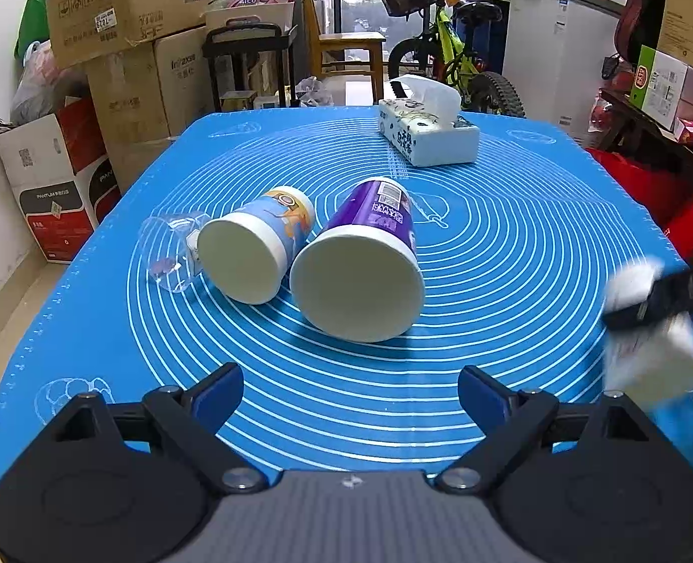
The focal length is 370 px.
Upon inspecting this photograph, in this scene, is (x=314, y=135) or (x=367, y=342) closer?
(x=367, y=342)

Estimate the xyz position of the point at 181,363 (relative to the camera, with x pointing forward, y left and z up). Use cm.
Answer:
(23.1, 11.2, -5.5)

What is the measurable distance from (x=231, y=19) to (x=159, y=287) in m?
0.71

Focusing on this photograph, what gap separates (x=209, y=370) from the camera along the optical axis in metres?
0.23

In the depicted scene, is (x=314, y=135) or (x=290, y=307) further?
(x=314, y=135)

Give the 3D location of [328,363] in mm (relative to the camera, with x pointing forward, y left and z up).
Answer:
(233, 11, -52)

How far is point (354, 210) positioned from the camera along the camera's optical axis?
23.9cm

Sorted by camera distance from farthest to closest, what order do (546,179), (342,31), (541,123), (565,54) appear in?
(342,31), (565,54), (541,123), (546,179)

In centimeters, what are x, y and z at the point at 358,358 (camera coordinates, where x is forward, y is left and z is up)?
(23.5, -0.7, -4.9)

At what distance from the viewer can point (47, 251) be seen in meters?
0.98

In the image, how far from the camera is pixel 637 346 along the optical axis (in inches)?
5.33

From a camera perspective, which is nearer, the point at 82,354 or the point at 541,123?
the point at 82,354

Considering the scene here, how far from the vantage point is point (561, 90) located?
112.8 centimetres

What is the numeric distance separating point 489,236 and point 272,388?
23.4cm

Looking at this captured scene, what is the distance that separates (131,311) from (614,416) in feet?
1.01

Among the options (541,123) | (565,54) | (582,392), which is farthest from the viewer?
(565,54)

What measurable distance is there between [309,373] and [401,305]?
0.232 feet

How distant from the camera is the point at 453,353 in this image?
0.23 meters

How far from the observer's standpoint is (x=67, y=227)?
34.86 inches

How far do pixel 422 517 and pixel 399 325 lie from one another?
179mm

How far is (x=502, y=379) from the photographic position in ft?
0.71

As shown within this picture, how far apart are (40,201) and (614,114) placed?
6.168 feet

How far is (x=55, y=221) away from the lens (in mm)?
876
